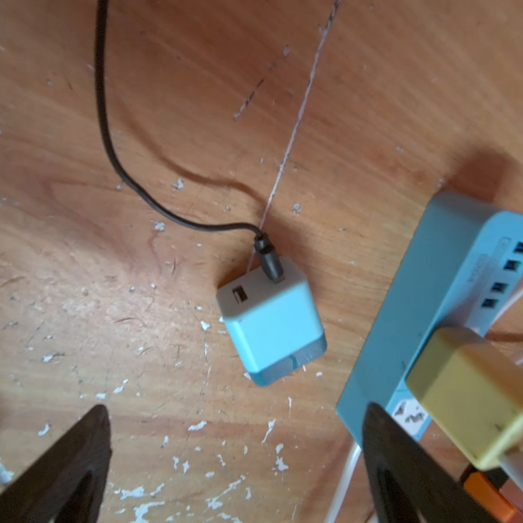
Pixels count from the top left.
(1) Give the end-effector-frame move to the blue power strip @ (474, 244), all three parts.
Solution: Right: 0.114 m; up: 0.029 m; forward: 0.064 m
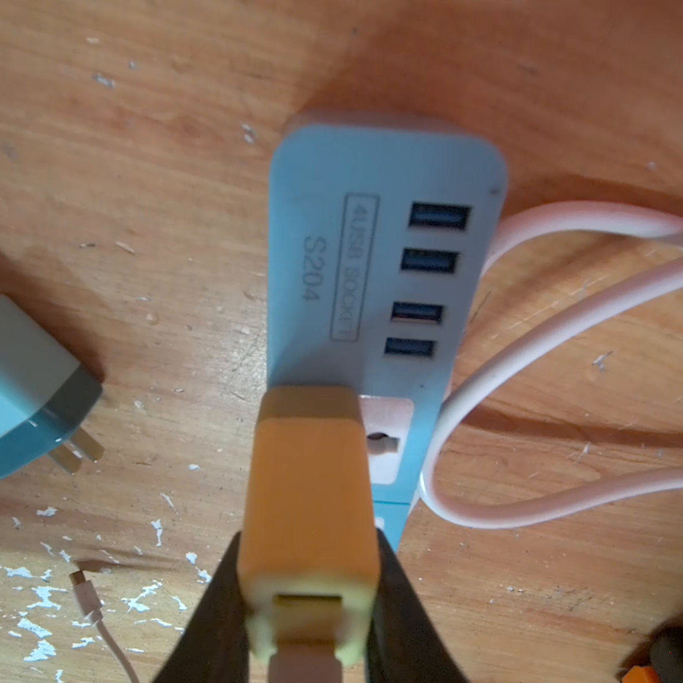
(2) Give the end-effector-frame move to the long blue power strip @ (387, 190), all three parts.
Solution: Right: 0.016 m; up: 0.077 m; forward: 0.022 m
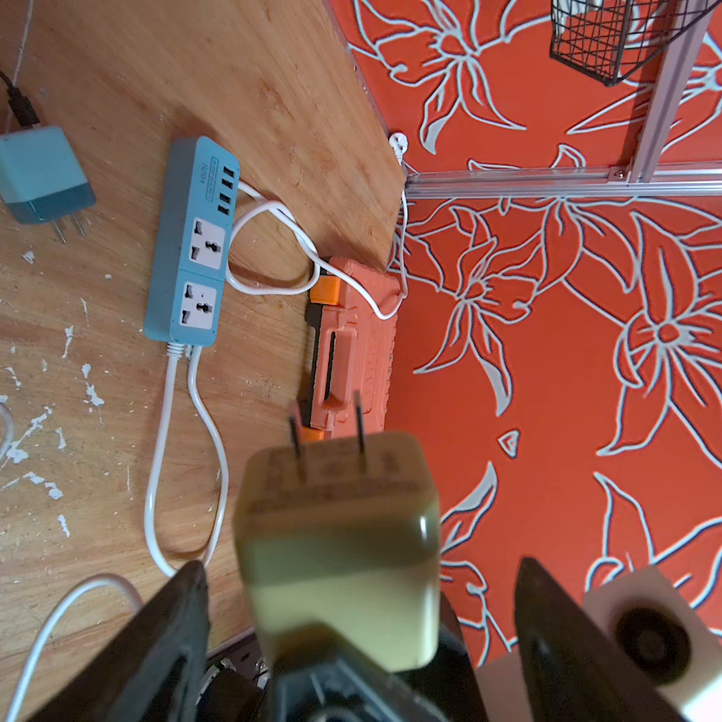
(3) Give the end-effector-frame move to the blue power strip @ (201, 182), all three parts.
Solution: Left: 0.127 m; up: 0.053 m; forward: 0.289 m
